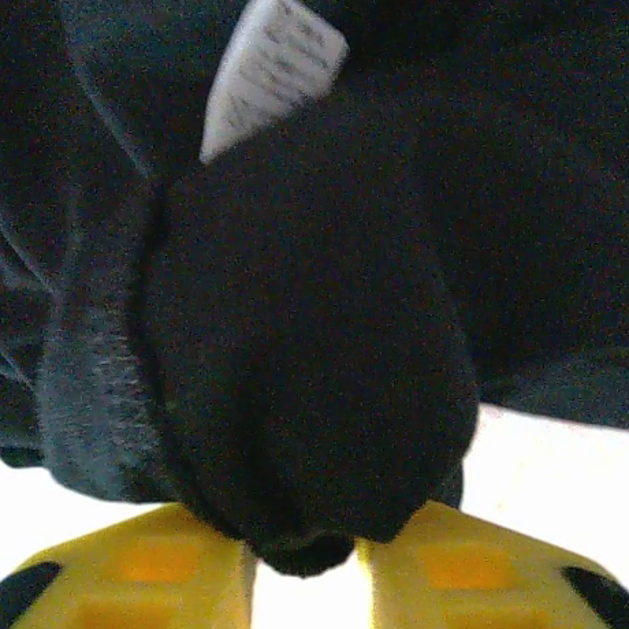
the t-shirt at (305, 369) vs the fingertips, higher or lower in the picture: Higher.
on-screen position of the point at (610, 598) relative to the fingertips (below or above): Below.
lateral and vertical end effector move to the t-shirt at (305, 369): Left by 0.0 in; up by 1.4 in.
